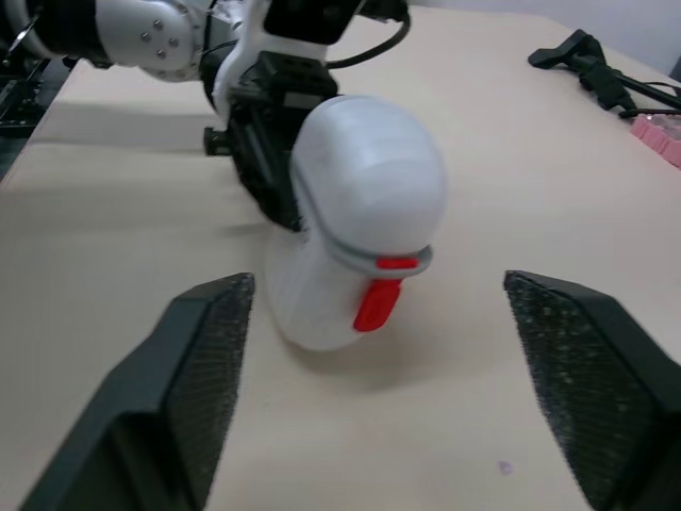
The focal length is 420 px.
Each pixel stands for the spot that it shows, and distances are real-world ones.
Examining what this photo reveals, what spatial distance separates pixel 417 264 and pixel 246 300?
0.252 feet

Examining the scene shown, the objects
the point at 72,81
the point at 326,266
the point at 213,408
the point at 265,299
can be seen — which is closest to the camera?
the point at 213,408

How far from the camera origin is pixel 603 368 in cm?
6.6

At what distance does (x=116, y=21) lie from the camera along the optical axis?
259mm

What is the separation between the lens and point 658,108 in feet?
1.64

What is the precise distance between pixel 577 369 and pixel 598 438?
0.01 meters

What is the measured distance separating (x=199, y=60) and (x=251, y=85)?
10.1cm

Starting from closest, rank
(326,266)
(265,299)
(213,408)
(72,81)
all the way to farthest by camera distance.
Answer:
(213,408) → (326,266) → (265,299) → (72,81)

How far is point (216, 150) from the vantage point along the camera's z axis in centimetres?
23.1

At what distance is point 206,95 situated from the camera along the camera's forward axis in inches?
10.50

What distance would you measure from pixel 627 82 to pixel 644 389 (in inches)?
22.58

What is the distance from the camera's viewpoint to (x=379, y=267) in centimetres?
14.9

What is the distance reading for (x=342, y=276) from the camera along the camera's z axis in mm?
157

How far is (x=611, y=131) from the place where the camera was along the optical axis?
0.45 meters

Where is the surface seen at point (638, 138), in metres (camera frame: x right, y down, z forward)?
(0.323, -0.128, 0.447)

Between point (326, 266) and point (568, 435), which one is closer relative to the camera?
point (568, 435)

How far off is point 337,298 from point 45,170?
24.3 cm

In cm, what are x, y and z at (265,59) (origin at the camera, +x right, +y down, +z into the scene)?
(-3.9, -9.7, 20.4)

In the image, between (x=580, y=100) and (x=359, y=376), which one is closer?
(x=359, y=376)

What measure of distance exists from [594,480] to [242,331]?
0.241 feet

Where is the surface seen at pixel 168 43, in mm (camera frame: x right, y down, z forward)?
(-115, -140, 268)

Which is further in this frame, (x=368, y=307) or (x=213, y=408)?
(x=368, y=307)

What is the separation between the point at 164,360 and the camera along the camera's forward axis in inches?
2.44
